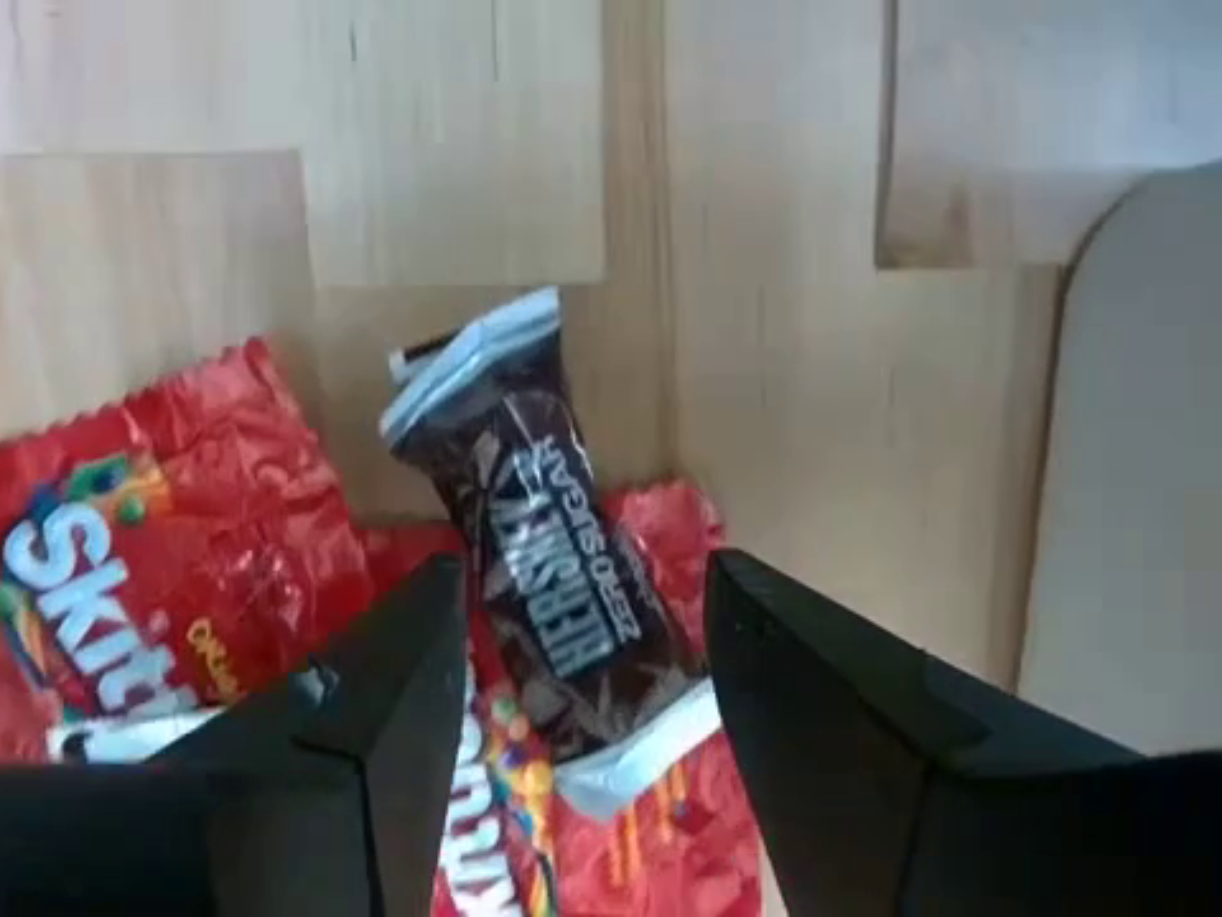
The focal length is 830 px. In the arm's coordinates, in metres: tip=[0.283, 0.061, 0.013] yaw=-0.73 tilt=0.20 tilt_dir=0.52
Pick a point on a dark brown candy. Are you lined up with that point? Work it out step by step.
Dark brown candy: at (546, 520)
Where the gripper would land: (599, 574)
Error right in the picture ≈ -0.007 m
Error up in the picture ≈ 0.008 m
Picture right, in the arm's axes = (cos(yaw), sin(yaw)) = (cos(-0.73), sin(-0.73)) = (0.745, -0.667)
Picture up, in the arm's axes = (-sin(yaw), cos(yaw)) = (0.667, 0.745)
Move = error right * picture right + error up * picture up = -0.007 * (0.745, -0.667) + 0.008 * (0.667, 0.745) = (0.000, 0.011) m
New position = tip + move = (0.283, 0.061) + (0.000, 0.011) = (0.283, 0.072) m
Distance to move = sqrt(0.000^2 + 0.011^2) = 0.011 m
Lined up (within 0.02 m)? 0.011 < 0.02, so yes
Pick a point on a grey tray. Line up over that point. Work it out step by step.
Grey tray: at (1195, 434)
Where the gripper would land: (599, 574)
Error right in the picture ≈ 0.081 m
Error up in the picture ≈ 0.020 m
Picture right, in the arm's axes = (cos(yaw), sin(yaw)) = (cos(-0.73), sin(-0.73)) = (0.745, -0.667)
Picture up, in the arm's axes = (-sin(yaw), cos(yaw)) = (0.667, 0.745)
Move = error right * picture right + error up * picture up = 0.081 * (0.745, -0.667) + 0.020 * (0.667, 0.745) = (0.074, -0.039) m
New position = tip + move = (0.283, 0.061) + (0.074, -0.039) = (0.357, 0.022) m
Distance to move = sqrt(0.074^2 + (-0.039)^2) = 0.084 m
Lined up to begin with (within 0.02 m)? 0.084 >= 0.02, so no
